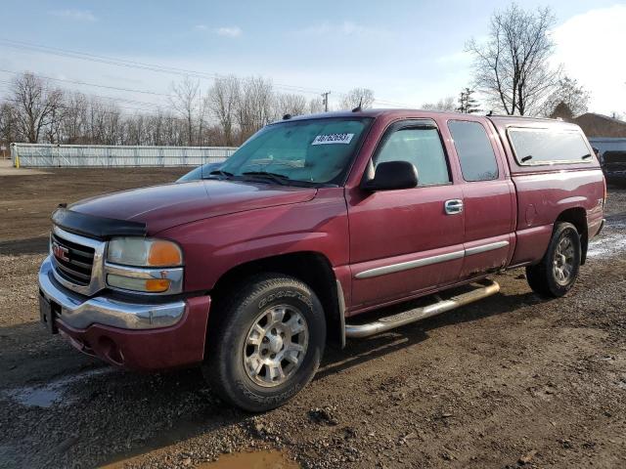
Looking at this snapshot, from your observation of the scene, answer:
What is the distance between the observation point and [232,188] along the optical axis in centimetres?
360

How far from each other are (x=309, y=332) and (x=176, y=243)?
111 centimetres

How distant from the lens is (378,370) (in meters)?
3.88

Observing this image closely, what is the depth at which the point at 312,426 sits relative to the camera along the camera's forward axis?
10.2 ft

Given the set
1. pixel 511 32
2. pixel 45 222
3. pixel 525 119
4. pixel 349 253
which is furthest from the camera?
pixel 511 32

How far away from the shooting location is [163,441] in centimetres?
296

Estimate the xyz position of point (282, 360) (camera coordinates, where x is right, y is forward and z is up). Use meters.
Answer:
(-0.20, 3.35, -0.82)

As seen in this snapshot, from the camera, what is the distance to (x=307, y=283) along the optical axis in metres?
3.60

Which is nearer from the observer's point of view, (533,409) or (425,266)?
(533,409)

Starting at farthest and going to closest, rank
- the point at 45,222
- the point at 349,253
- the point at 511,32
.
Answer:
the point at 511,32 > the point at 45,222 > the point at 349,253

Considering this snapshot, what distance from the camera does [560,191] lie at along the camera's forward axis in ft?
17.8

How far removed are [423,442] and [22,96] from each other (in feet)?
293

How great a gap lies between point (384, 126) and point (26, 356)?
3.41 meters

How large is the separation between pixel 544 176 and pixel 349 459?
12.3ft

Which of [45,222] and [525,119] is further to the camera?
[45,222]

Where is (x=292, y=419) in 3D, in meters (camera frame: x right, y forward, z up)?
(-0.13, 3.20, -1.16)

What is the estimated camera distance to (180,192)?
3.47 metres

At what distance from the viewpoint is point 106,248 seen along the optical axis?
9.64 ft

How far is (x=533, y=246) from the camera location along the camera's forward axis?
516 cm

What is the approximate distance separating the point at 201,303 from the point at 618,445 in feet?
8.18

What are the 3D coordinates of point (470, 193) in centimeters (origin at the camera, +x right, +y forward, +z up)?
(136, 441, 35)

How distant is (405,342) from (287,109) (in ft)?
236

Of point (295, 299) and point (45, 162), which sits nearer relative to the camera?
point (295, 299)
